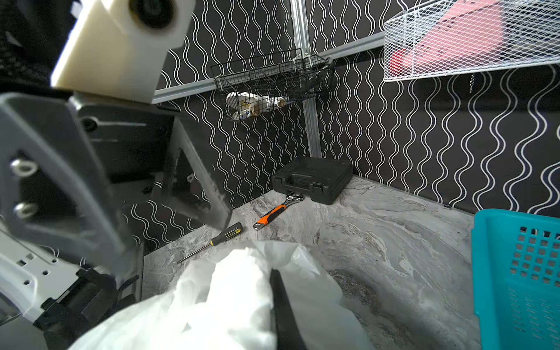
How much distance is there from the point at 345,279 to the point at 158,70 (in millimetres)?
425

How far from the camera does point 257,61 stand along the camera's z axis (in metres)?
0.691

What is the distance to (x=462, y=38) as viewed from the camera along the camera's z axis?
0.315 metres

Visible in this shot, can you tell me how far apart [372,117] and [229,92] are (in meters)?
0.470

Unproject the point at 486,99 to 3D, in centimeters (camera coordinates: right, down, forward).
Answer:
(44.7, -14.1, 40.7)

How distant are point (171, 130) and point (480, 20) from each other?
1.524 ft

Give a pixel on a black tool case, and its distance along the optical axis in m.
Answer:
[311,178], 0.647 m

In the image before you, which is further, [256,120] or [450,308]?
[256,120]

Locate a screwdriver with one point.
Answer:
(223, 234)

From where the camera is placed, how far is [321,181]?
613 mm

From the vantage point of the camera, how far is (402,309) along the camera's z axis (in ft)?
1.046

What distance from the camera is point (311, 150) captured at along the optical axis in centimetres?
90.8

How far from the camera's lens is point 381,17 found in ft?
1.709

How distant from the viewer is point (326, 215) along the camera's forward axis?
561 millimetres

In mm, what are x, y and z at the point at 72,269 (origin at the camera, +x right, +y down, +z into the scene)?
(-316, 144, 310)

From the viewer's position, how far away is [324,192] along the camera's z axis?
59.7 cm

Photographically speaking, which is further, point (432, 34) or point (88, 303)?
point (432, 34)

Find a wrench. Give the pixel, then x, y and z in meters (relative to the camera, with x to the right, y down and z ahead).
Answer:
(278,210), at (0.018, 0.113, 0.618)

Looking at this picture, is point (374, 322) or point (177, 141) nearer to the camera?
point (177, 141)

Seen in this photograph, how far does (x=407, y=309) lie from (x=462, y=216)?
0.926 feet
